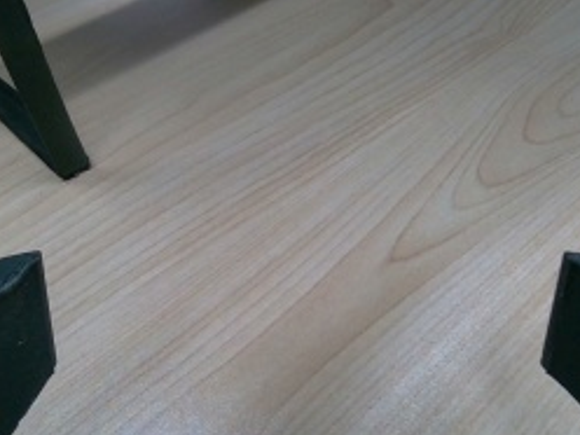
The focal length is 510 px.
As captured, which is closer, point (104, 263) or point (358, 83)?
point (104, 263)

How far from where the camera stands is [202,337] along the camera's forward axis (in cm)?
10.1

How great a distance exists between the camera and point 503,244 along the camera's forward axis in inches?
4.38

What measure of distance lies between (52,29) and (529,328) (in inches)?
9.08

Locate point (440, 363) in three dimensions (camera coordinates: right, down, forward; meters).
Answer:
(0.027, 0.026, 0.093)

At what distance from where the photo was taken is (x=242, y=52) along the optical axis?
0.191 metres

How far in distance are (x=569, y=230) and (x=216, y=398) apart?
81mm

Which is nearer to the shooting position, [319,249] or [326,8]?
[319,249]

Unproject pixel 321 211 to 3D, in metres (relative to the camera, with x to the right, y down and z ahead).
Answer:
(0.007, -0.001, 0.124)

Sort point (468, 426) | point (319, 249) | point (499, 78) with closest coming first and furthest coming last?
1. point (468, 426)
2. point (319, 249)
3. point (499, 78)

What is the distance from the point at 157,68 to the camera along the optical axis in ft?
0.621

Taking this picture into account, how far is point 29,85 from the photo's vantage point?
4.95 inches

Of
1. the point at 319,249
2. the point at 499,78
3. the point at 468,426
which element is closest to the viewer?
the point at 468,426

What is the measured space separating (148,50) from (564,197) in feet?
0.513

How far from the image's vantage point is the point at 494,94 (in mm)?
152

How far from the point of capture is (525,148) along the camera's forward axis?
133 millimetres

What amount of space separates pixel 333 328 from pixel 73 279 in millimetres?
62

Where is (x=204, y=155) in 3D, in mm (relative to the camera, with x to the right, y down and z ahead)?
(-25, -18, 147)

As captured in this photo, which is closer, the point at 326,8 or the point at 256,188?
the point at 256,188

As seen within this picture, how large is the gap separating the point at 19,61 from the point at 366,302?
3.99 inches

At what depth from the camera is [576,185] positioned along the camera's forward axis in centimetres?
12.1

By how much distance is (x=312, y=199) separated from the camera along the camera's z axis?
0.128 meters

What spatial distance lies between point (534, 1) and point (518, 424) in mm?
161
